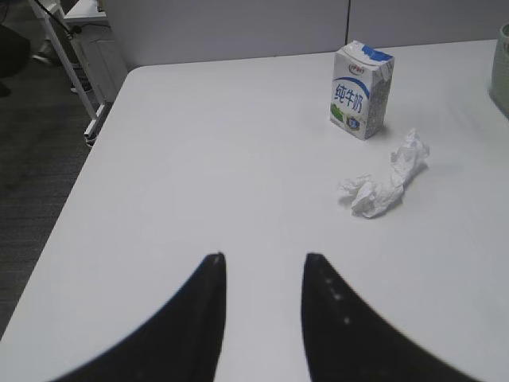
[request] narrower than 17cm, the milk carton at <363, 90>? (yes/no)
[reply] Yes.
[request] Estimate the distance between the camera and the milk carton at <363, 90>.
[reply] Around 46.5cm.
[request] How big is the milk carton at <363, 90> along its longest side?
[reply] Around 11.2cm.
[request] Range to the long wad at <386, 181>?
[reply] Around 45.7cm.
